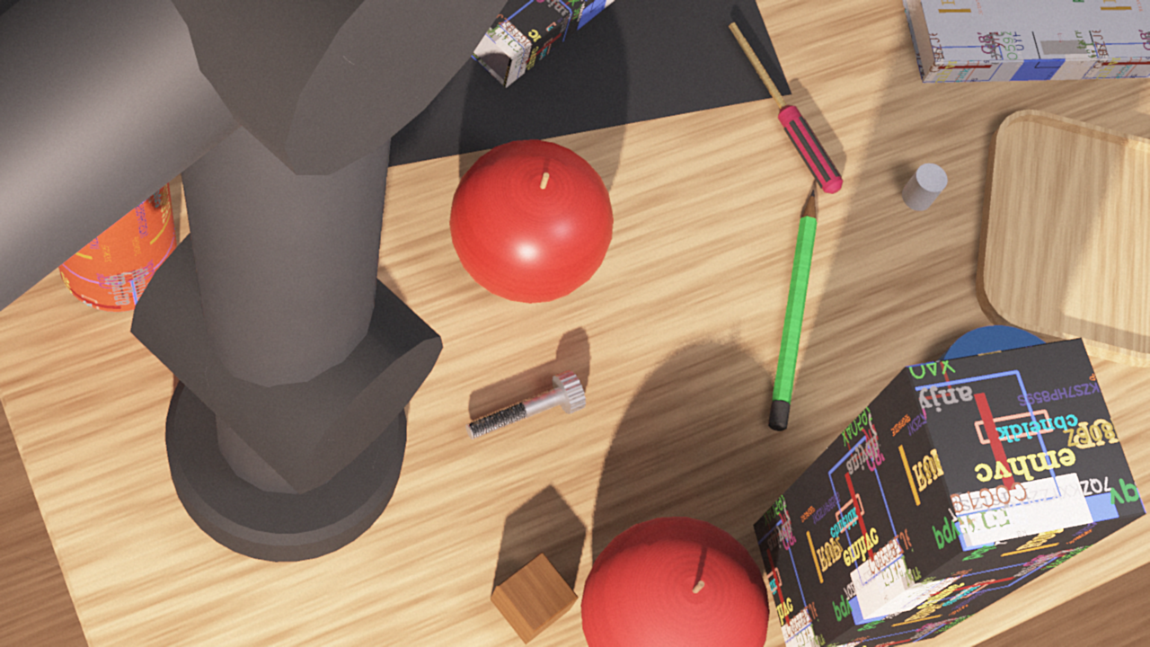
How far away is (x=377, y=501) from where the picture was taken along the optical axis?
2.255ft

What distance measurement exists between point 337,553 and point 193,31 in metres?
0.400

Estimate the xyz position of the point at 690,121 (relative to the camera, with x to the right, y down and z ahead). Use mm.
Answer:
(59, -103, 827)

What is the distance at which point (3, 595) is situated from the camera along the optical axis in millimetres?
1276

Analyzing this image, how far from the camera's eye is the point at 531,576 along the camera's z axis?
69.3cm

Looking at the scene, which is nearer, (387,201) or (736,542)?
(736,542)

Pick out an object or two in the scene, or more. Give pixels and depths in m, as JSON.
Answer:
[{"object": "pencil", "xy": [793, 318], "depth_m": 0.782}, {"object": "box", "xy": [947, 498], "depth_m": 0.548}]

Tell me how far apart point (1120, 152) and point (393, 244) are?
1.287 ft

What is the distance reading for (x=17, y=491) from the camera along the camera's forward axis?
4.297ft

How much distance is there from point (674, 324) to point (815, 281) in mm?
78

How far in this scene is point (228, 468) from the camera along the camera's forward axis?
0.679 meters

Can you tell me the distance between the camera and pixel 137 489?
0.705 m

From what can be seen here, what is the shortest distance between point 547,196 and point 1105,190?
0.321 m

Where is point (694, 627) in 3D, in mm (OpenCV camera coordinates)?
(48, 122, 648)

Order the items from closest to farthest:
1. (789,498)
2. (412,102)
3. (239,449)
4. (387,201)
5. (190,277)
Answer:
(412,102) < (190,277) < (239,449) < (789,498) < (387,201)

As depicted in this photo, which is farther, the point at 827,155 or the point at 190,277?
the point at 827,155

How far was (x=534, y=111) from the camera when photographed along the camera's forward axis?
0.813 meters

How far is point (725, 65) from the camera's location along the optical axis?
844 millimetres
